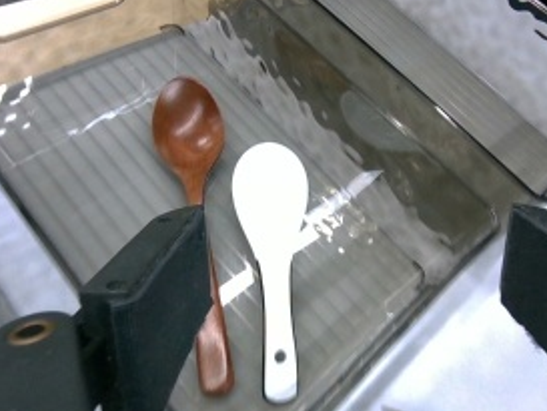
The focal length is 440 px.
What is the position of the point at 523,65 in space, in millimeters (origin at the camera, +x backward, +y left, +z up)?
(-309, -190, 107)

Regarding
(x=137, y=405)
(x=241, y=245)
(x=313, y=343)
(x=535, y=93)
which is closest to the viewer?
(x=137, y=405)

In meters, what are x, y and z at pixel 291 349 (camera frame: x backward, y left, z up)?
(-0.210, -0.009, -0.069)

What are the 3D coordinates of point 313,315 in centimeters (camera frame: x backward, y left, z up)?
(-23.3, -2.2, -5.9)

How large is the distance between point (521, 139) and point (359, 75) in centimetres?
16.9

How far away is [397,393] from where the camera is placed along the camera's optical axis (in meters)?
0.219

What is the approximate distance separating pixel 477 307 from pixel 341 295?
84mm

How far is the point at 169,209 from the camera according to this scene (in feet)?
0.834

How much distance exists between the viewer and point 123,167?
0.265 meters

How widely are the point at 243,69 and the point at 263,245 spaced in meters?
0.129

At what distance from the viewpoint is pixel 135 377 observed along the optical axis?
70mm

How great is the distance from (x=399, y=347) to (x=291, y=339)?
0.064 metres

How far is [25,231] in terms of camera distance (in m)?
0.240

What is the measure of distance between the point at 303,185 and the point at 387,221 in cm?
5.9

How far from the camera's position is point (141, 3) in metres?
0.298

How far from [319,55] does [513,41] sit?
0.583 feet

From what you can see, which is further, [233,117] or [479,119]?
[479,119]

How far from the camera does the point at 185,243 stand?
0.087 meters

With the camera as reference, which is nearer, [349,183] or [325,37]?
[325,37]

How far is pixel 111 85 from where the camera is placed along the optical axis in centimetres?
29.3

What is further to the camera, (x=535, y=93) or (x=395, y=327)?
(x=535, y=93)

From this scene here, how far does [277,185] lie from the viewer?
0.246m

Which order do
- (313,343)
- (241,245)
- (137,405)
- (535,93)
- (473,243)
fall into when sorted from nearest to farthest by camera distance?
(137,405) < (473,243) < (313,343) < (241,245) < (535,93)
